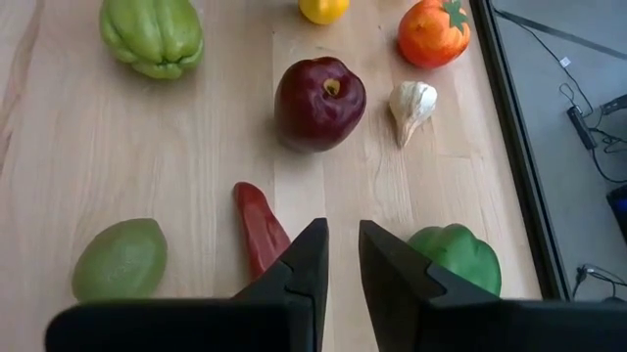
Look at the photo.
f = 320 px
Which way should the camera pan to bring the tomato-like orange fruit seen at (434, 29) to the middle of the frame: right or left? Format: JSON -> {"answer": "right"}
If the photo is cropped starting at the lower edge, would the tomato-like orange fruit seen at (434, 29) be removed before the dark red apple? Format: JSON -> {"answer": "no"}
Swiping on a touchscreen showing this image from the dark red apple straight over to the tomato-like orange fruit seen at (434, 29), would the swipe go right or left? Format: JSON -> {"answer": "right"}
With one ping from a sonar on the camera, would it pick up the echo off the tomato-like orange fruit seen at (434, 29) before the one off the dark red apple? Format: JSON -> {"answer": "no"}
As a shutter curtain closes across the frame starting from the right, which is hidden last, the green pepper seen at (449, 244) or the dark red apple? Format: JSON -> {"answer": "the dark red apple"}
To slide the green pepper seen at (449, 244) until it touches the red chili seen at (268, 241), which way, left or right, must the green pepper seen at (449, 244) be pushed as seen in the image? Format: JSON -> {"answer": "left"}
